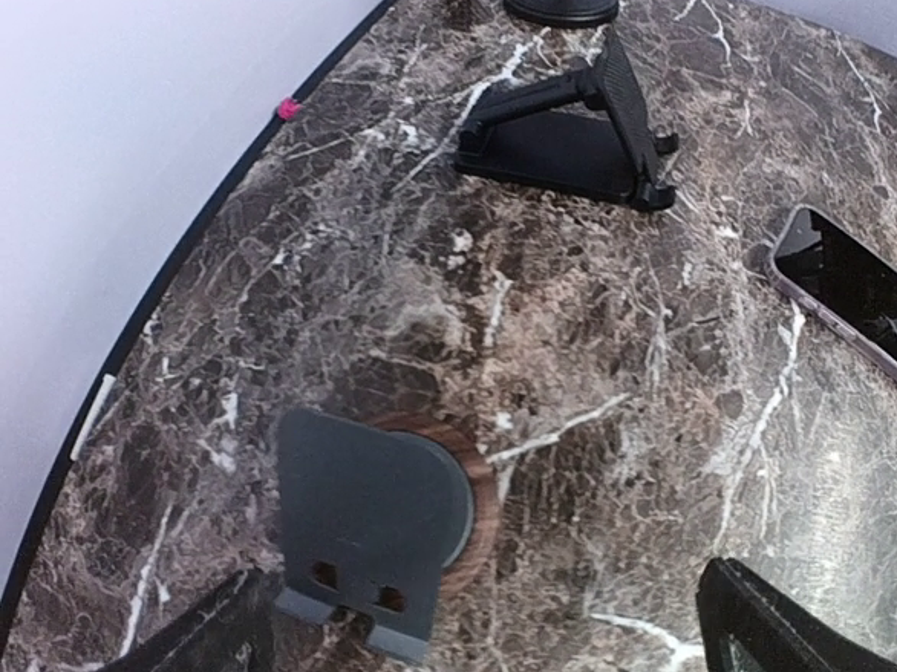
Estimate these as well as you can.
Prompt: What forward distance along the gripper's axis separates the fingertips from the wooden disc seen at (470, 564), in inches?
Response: 3.6 inches

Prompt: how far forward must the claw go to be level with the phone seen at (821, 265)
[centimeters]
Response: 20.1 centimeters

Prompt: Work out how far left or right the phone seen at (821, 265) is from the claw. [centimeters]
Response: 20.6 centimeters right

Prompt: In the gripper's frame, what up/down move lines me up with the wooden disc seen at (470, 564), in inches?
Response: 3.8 inches down

